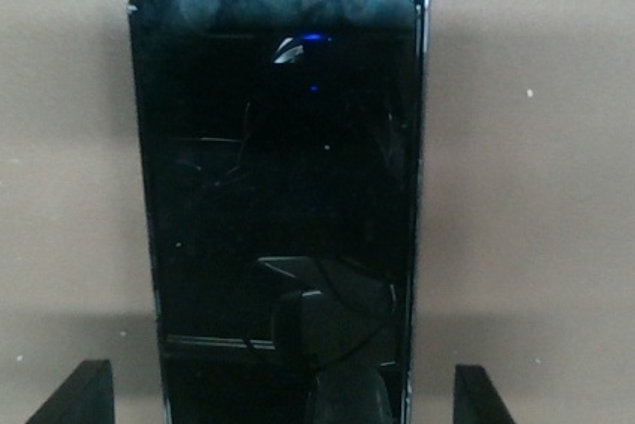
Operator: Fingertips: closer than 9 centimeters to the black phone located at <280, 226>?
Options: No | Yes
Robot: Yes
